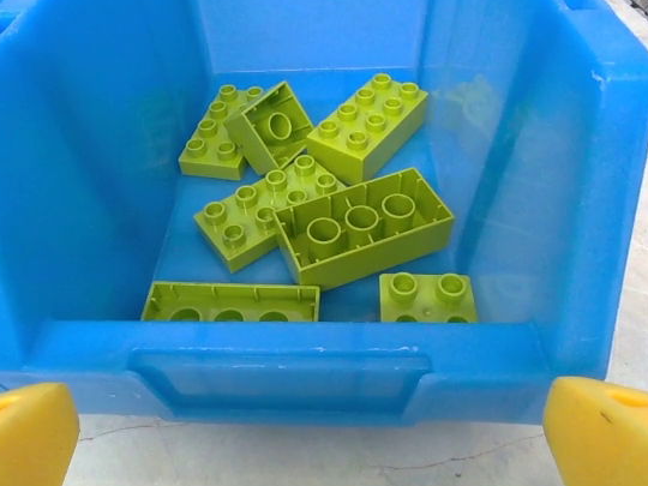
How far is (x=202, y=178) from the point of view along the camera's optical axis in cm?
22.4

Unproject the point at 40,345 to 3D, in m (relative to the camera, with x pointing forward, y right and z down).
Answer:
(0.115, -0.071, 0.026)

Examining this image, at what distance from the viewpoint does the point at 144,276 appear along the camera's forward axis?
0.590ft

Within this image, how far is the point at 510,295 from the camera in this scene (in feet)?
0.444

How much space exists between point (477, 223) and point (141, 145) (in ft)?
0.421

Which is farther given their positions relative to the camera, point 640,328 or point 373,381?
point 640,328

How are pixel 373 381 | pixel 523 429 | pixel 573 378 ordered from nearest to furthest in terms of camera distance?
pixel 573 378 → pixel 373 381 → pixel 523 429

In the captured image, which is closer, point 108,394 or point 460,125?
point 108,394

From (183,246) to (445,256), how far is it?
0.112m

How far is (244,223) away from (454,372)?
0.384 feet

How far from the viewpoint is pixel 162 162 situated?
20.0 cm

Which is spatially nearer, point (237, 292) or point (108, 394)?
point (108, 394)

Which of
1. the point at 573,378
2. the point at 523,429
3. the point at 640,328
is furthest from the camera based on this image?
the point at 640,328

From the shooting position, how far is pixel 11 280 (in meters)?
0.107

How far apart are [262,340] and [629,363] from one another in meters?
0.139

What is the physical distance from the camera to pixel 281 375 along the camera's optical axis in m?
0.115

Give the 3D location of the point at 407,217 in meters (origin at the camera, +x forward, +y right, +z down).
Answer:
(0.182, 0.032, -0.010)

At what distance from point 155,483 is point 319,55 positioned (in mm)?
225

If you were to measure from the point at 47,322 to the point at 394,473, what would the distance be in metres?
0.112

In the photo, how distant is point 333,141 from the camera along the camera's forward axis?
0.722 feet

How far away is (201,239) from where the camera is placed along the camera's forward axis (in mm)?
208

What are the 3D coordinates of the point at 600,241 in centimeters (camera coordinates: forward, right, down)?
(10.1, 5.8, 0.0)

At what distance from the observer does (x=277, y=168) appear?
22.3 centimetres
